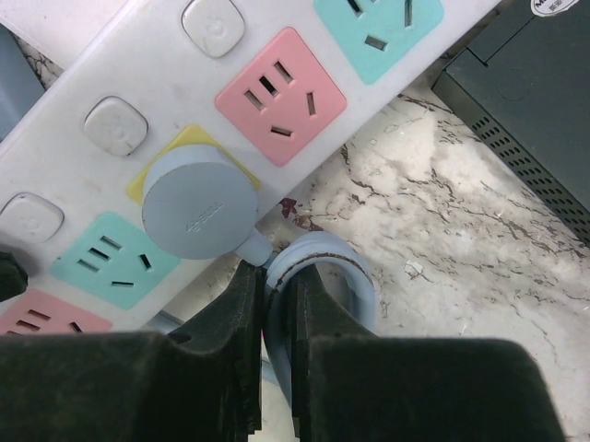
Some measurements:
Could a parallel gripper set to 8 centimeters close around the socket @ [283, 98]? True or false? true
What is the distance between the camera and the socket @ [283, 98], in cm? 11.5 centimeters
